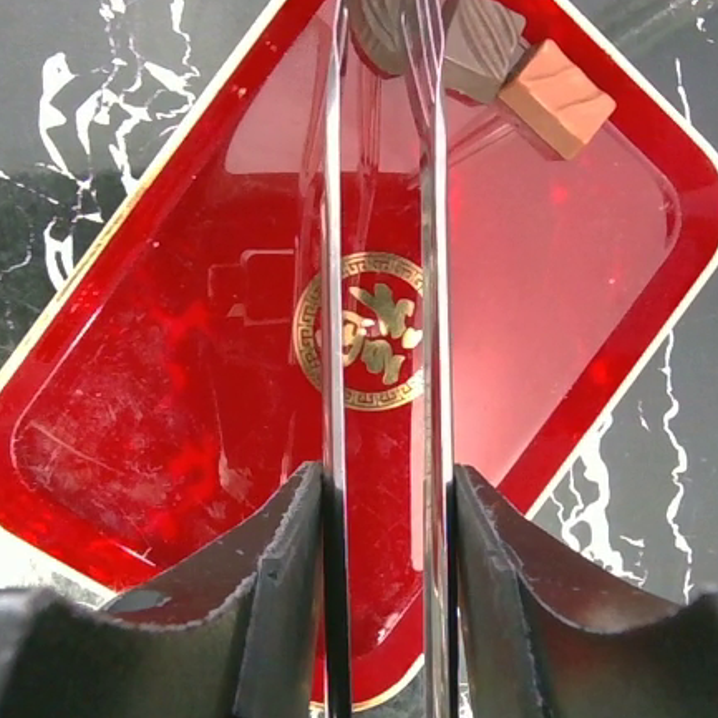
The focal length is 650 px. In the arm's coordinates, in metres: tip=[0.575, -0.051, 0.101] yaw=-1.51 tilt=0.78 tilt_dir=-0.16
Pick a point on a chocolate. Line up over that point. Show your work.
Chocolate: at (548, 92)
Going straight down, the gripper lands at: (340, 421)
Offset right in the image ≈ 0.068 m
Offset up in the image ≈ 0.109 m
Image right, in the arm's axes = (cos(yaw), sin(yaw)) = (cos(-1.51), sin(-1.51)) = (0.061, -0.998)
Image up, in the arm's axes = (-sin(yaw), cos(yaw)) = (0.998, 0.061)
Move = offset right · image right + offset up · image up = 0.068 · (0.061, -0.998) + 0.109 · (0.998, 0.061) = (0.113, -0.061) m
New position = tip + move = (0.575, -0.051) + (0.113, -0.061) = (0.688, -0.112) m
Length of the move = √(0.113² + (-0.061)²) = 0.128 m
Already lined up (within 0.02 m)? 0.128 ≥ 0.02, so no
